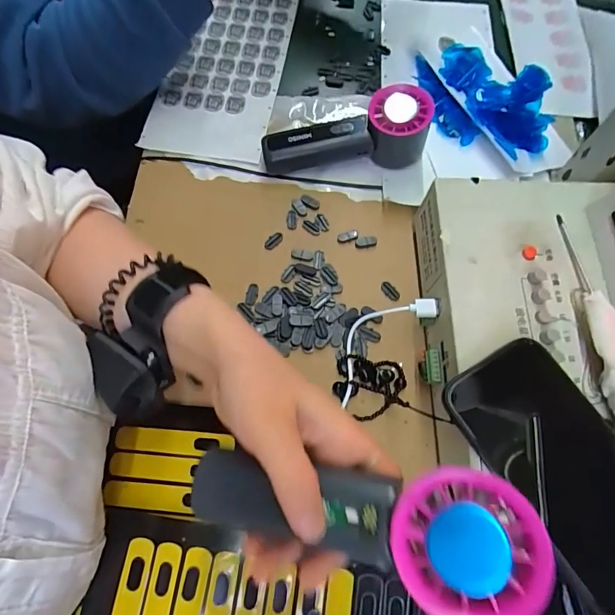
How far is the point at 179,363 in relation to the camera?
258mm

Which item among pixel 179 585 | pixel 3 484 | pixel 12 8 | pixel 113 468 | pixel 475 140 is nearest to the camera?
pixel 3 484

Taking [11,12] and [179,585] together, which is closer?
[179,585]

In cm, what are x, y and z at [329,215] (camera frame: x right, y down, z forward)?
(1.9, -8.6, 39.7)

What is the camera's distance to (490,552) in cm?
16.2

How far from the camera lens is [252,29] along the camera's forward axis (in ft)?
1.644

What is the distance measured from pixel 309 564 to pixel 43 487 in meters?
0.173

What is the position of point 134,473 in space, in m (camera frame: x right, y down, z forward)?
(-0.130, 0.124, 0.307)

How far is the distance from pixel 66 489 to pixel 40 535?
22 millimetres

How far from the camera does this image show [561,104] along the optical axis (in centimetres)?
46.2

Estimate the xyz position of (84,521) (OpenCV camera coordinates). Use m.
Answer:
(-0.121, 0.116, 0.221)

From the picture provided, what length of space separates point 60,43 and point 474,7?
0.473m

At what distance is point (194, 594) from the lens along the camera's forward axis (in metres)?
0.268

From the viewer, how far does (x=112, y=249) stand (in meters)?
0.305

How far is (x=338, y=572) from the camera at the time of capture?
0.906 feet

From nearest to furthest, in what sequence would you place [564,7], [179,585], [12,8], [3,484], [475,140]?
1. [3,484]
2. [179,585]
3. [12,8]
4. [475,140]
5. [564,7]

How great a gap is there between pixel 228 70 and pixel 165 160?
143mm

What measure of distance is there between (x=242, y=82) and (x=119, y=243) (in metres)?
0.265

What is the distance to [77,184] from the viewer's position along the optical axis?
30.4 cm

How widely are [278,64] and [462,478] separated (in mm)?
468

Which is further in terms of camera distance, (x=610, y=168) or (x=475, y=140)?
(x=475, y=140)

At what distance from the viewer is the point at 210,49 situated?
48.5cm

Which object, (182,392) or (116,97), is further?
(116,97)
